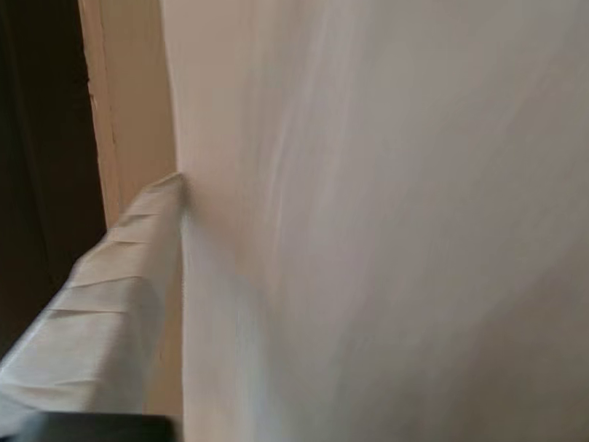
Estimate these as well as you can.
* **point (20, 250) vs point (4, 96) depth delta:** 2.3 in
* **farther of point (36, 40) and point (19, 213):** Point (19, 213)
* **farther one between point (13, 330) and point (17, 120):** Point (13, 330)
* **depth of point (1, 136):** 10.8 in
* **straight-line distance point (19, 213) to point (17, 120):** 2.6 in
* **range point (1, 136) to point (4, 96):** 1.0 in
